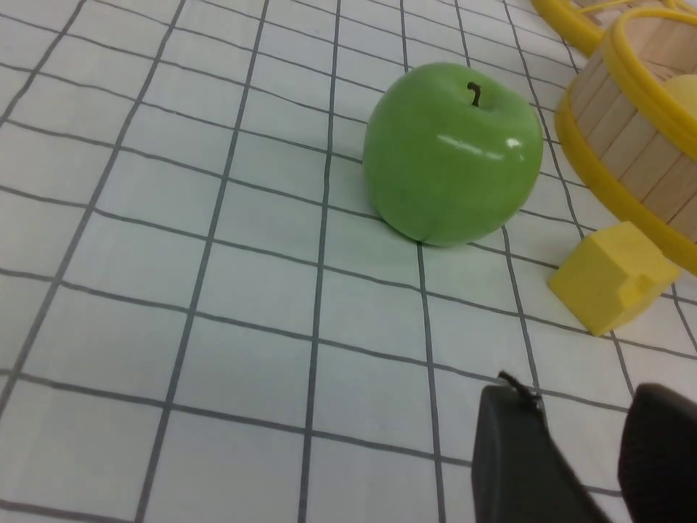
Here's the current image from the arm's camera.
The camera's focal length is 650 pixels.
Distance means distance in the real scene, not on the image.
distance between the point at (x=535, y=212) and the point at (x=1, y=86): 27.1 cm
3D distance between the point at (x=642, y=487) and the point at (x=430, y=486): 12.0 cm
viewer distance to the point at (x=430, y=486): 22.3 cm
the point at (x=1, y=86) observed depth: 28.8 cm
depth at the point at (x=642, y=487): 11.1 cm
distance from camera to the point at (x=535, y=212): 36.2 cm
